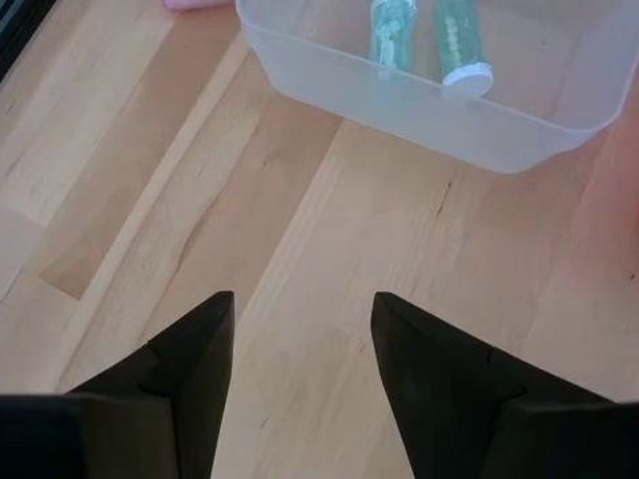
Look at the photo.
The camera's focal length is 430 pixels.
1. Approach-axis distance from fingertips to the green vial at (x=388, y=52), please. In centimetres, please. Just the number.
18.2
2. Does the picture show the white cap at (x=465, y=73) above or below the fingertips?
Above.
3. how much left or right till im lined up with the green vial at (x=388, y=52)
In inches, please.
right 2.5
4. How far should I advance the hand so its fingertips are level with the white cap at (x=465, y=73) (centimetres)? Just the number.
15.7
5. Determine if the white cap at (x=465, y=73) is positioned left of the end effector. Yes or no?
No.
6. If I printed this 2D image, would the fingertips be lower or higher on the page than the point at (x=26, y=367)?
Higher.
